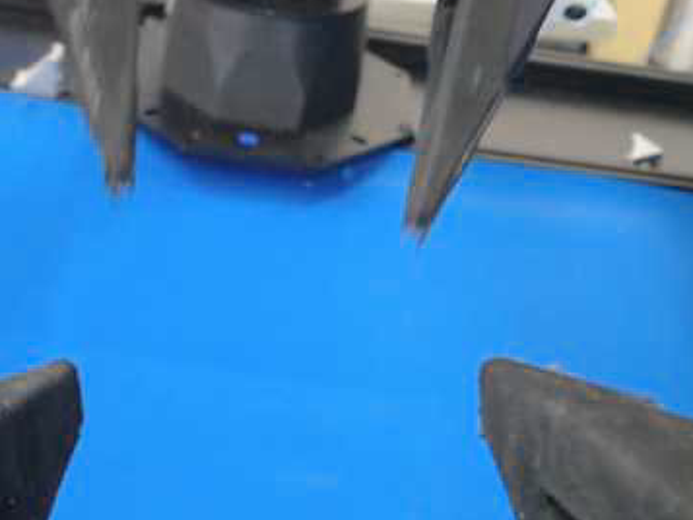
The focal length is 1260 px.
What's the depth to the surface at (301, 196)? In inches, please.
28.2
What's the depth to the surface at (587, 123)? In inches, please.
33.2
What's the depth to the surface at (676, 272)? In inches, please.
28.1
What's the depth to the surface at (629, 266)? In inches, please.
28.0
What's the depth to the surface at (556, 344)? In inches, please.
25.5
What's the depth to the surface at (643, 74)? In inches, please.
35.0
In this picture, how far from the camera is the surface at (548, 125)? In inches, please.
32.7
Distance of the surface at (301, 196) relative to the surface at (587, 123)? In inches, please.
9.0
